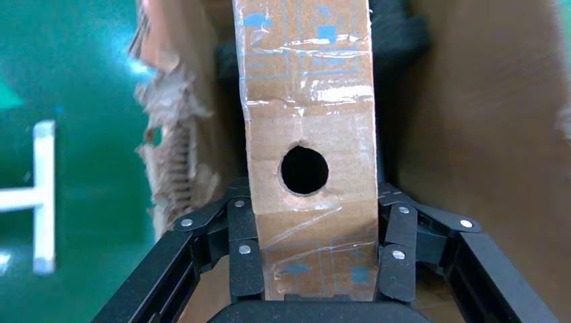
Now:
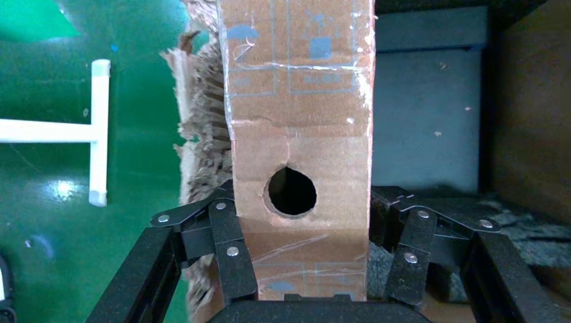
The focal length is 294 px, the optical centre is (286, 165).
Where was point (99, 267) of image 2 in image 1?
out of view
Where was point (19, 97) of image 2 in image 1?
out of view
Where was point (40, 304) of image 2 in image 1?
out of view
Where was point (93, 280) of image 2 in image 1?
out of view
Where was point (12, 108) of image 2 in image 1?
out of view
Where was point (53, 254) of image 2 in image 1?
out of view
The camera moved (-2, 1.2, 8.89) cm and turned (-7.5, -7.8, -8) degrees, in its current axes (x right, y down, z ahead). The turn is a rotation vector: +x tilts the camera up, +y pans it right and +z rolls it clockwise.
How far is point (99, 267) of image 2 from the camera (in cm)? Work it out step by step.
In image 1: out of view, so can't triangulate
Estimated depth ≈ 41.7 cm
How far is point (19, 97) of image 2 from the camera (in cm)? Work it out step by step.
In image 1: out of view, so can't triangulate
Estimated depth ≈ 38.4 cm
